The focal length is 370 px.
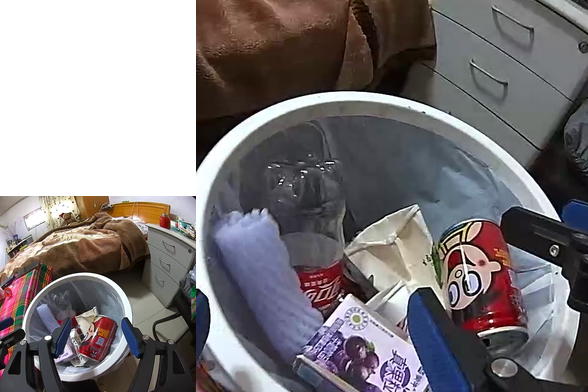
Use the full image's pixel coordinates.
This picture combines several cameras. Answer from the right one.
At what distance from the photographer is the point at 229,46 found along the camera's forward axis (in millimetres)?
504

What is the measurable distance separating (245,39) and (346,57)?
211mm

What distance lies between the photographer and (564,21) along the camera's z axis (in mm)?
598

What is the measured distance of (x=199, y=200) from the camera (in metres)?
0.17

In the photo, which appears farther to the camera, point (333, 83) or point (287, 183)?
point (333, 83)

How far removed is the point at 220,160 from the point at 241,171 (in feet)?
0.07

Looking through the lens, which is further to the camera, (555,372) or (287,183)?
(287,183)

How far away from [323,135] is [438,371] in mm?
206

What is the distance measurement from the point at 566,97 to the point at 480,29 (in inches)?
8.88

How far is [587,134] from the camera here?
48.7cm

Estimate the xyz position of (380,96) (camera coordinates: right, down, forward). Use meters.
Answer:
(-0.007, -0.074, 0.273)

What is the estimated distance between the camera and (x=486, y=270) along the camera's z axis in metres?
0.22

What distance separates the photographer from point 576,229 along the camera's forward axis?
0.492 feet

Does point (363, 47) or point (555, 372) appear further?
point (363, 47)

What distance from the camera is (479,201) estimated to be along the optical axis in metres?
0.29

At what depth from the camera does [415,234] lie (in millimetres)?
284

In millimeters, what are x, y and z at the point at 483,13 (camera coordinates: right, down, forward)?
(206, -373, 695)

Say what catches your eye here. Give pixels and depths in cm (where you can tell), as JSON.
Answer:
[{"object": "purple drink carton", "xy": [365, 359], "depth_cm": 18.8}, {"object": "pale foam sleeve", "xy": [256, 269], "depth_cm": 18.5}, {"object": "clear cola bottle", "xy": [310, 221]}]
